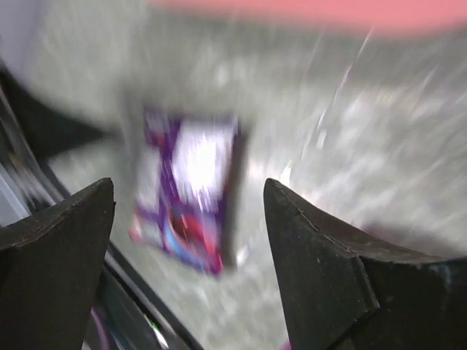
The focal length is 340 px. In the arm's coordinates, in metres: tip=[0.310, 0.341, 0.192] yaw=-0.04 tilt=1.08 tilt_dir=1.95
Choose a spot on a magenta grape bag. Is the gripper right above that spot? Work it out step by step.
Magenta grape bag: pixel (186, 158)
Spot straight below the gripper: (323, 177)
Offset right in the picture ≈ -0.123 m
Offset up in the picture ≈ 0.018 m
Picture right, in the arm's axes = (cos(yaw), sin(yaw)) = (cos(-0.04), sin(-0.04)) = (0.999, -0.040)
Picture up, in the arm's axes = (-sin(yaw), cos(yaw)) = (0.040, 0.999)
Move = offset right · picture right + offset up · picture up = -0.123 · (0.999, -0.040) + 0.018 · (0.040, 0.999) = (-0.122, 0.023) m
Goal = tip + move = (0.310, 0.341) + (-0.122, 0.023) = (0.188, 0.364) m
Length of the move = √((-0.122)² + 0.023²) = 0.124 m
Lined up (within 0.02 m)? 0.124 ≥ 0.02, so no
